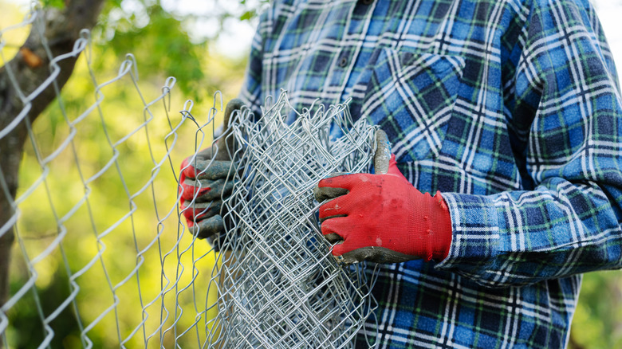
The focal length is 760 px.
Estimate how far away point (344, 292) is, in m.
0.849
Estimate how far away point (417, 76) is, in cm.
98.3
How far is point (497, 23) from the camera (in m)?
0.956
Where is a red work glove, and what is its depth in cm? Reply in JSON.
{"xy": [208, 183], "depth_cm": 95.3}
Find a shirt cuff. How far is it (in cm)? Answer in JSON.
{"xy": [471, 232], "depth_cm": 85.2}
